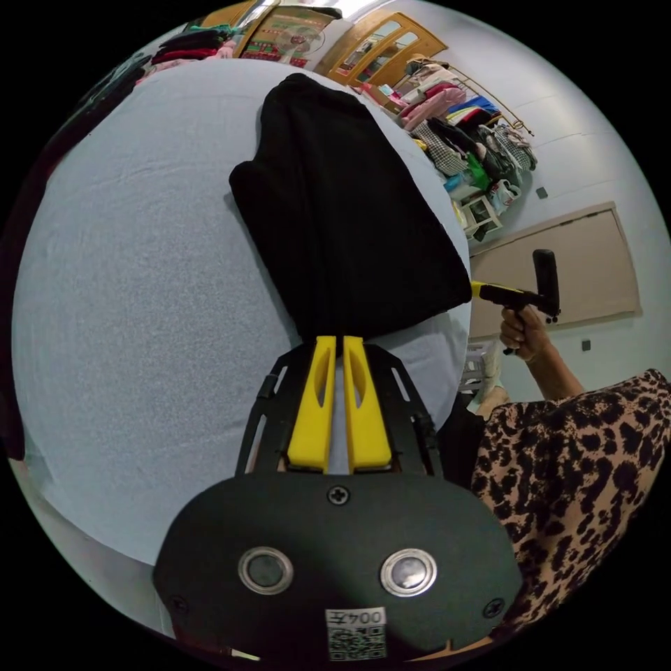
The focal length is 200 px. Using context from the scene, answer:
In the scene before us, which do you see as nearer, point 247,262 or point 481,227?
point 247,262

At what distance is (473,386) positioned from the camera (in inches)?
56.74

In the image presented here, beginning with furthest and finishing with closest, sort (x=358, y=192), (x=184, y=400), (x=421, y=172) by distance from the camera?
(x=421, y=172)
(x=358, y=192)
(x=184, y=400)

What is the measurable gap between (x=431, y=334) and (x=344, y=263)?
0.649 feet

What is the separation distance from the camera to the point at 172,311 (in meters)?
0.135

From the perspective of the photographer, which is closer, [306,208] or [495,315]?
[306,208]

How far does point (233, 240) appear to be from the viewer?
0.550 ft

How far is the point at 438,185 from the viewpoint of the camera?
1.571 feet

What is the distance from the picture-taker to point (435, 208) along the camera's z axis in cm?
41.0

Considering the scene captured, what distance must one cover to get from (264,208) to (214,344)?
14.2cm

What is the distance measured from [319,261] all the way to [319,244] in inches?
0.84

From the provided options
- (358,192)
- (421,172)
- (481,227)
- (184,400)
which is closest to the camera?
(184,400)

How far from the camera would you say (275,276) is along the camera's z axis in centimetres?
18.3

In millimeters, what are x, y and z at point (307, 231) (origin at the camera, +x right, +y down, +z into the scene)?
(-30, -113, 180)

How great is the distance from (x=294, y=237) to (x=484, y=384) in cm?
172.1

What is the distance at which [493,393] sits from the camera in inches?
51.23

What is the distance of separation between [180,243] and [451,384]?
46.1 centimetres

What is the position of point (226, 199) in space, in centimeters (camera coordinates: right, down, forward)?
(-12.1, -15.6, 16.2)

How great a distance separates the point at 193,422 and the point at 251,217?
204mm

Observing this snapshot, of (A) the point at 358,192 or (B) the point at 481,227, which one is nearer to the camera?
(A) the point at 358,192

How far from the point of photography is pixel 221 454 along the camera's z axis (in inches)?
5.66

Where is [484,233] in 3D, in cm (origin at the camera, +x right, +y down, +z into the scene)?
(141.9, -104.8, 142.1)

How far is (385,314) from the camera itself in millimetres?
229
